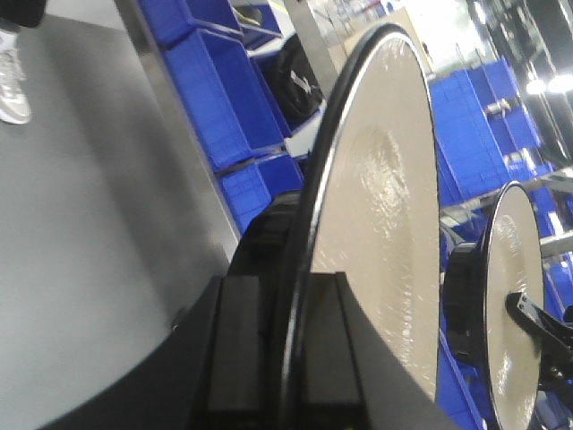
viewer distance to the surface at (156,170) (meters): 1.75
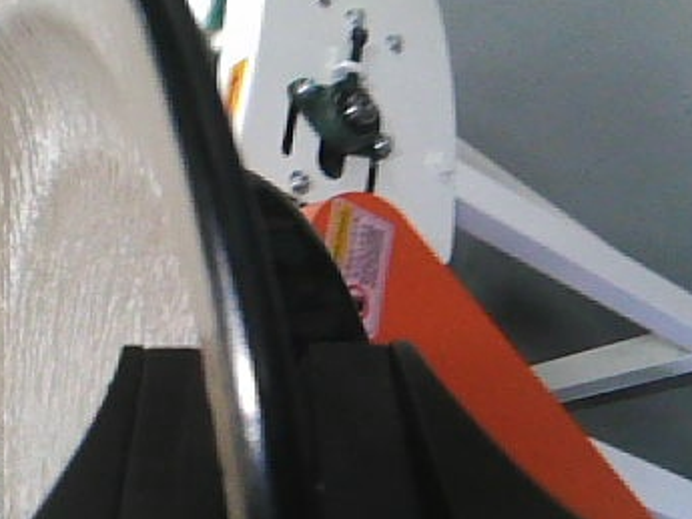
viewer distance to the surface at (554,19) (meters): 1.86
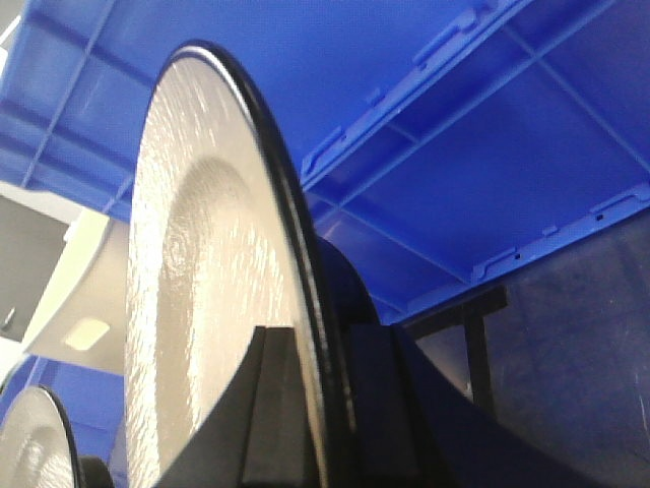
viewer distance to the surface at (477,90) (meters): 0.24
